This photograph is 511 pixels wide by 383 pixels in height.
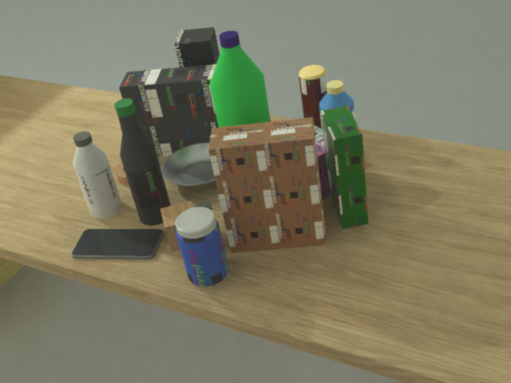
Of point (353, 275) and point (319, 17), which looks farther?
point (319, 17)

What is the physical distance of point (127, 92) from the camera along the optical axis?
1.368 m

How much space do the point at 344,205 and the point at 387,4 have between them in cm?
242.4

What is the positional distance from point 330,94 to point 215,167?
342mm

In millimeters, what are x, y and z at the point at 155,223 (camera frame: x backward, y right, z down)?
(-1273, -176, 57)

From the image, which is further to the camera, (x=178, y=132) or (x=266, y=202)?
(x=178, y=132)

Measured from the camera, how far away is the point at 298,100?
2773mm

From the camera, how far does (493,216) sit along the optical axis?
3.820 feet

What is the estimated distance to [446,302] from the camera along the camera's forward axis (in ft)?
3.389

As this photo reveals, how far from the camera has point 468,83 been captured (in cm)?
269.4

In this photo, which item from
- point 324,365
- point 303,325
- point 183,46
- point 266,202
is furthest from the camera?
point 324,365

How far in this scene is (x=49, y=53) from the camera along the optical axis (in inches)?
137.31

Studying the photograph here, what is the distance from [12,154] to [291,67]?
166.0 cm

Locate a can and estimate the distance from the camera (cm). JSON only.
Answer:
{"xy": [312, 91], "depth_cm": 136.2}

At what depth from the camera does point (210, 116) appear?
4.531 ft

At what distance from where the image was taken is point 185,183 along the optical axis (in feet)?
4.457

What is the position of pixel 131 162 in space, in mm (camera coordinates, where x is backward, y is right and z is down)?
(-1196, -205, -48)

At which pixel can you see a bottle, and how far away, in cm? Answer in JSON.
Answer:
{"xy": [96, 177], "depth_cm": 126.1}

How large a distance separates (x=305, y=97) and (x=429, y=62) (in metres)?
1.633
